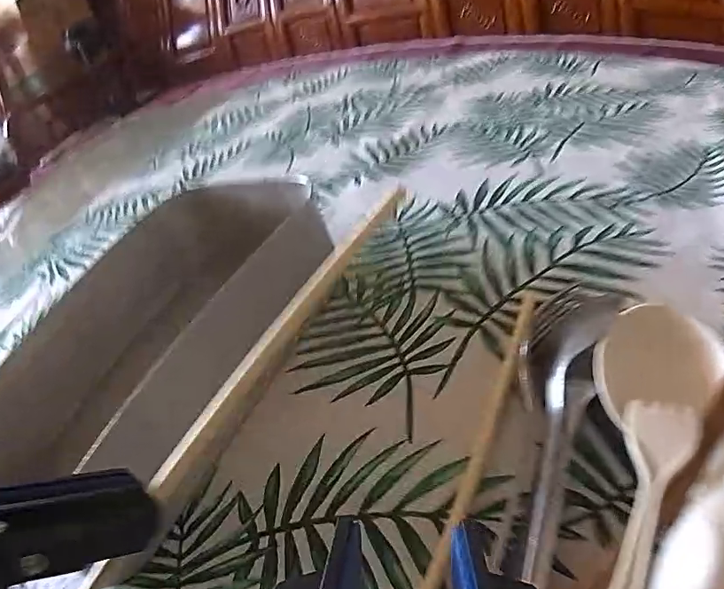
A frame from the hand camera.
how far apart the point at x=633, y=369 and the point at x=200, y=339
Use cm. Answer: Approx. 16cm.
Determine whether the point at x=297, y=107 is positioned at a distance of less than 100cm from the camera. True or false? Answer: True.
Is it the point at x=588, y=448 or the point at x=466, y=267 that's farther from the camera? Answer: The point at x=466, y=267.
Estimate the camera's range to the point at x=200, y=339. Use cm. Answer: Approx. 20cm.
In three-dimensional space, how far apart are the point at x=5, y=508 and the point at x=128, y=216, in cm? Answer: Approx. 43cm.
